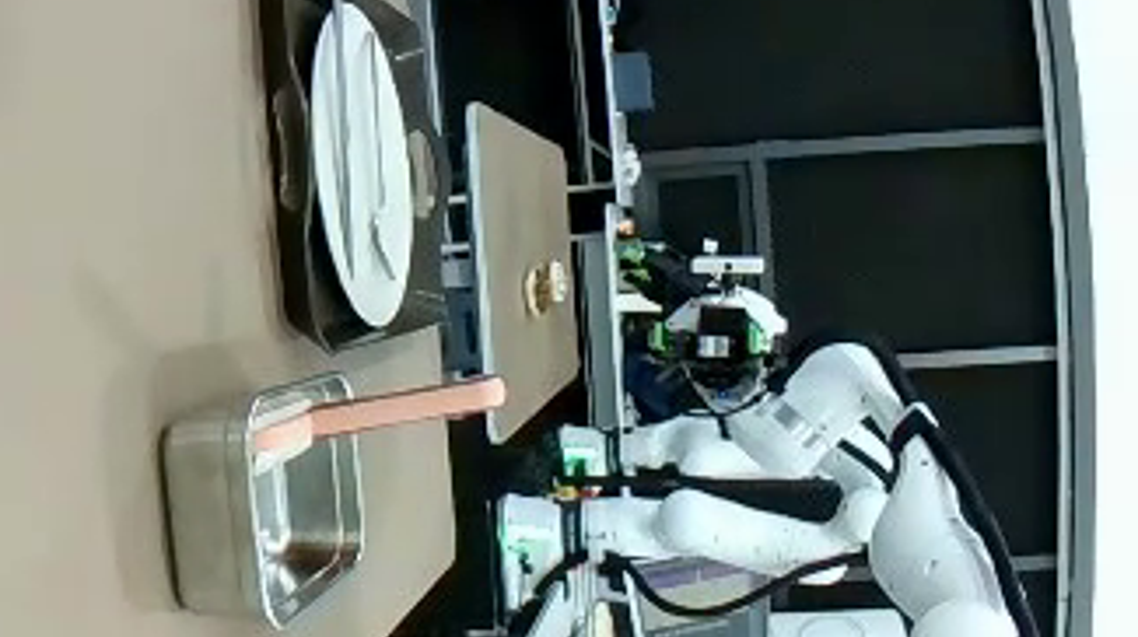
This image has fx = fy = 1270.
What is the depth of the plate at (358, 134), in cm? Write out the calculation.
True span ~ 25.6 cm
Edges: (343, 1), (378, 328)
Apparent span = sqrt((378 - 343)**2 + (328 - 1)**2) = 329 px
Distance from the camera = focal length * true span / apparent span = 1270 * 25.6 / 329 = 98.8 cm
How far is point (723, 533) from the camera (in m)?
2.280
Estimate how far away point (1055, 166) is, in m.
3.961
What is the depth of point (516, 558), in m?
2.264
